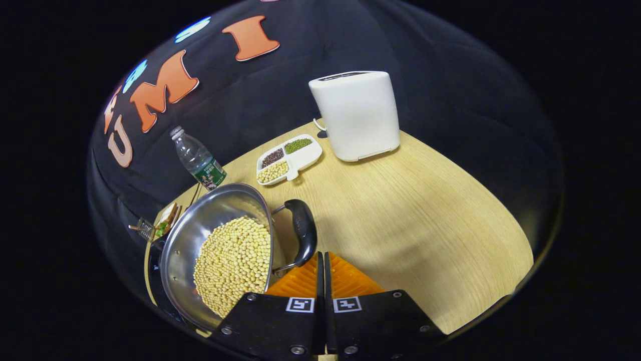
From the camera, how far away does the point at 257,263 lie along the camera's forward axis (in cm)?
16.7

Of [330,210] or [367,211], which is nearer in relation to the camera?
[367,211]

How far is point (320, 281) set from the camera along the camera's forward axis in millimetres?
89

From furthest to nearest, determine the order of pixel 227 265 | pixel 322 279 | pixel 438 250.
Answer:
pixel 227 265 → pixel 438 250 → pixel 322 279

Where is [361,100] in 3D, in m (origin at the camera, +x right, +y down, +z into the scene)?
(0.054, -0.130, 0.186)

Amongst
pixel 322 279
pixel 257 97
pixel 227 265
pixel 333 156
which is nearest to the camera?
pixel 322 279

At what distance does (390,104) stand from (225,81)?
0.544m

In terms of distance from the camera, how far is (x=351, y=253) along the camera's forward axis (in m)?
0.158

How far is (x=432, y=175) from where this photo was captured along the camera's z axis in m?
0.191

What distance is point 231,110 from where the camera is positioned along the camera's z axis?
0.451 metres

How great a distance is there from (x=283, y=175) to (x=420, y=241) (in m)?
0.248

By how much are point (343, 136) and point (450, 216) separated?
193 millimetres

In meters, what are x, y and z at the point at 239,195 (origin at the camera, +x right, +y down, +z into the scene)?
(-0.124, 0.019, 0.220)

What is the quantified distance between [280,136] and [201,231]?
40.7 cm

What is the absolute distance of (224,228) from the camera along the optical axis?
0.752ft

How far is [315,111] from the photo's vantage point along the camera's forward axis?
0.557m

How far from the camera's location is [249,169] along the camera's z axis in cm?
40.4

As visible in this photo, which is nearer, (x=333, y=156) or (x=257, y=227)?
(x=257, y=227)

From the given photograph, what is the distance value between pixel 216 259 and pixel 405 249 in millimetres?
262

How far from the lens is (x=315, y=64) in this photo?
1.407ft

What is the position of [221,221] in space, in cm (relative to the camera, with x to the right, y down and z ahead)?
(-18.1, 7.5, 24.2)

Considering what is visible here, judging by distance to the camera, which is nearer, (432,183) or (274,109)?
(432,183)

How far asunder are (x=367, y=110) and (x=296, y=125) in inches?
16.94
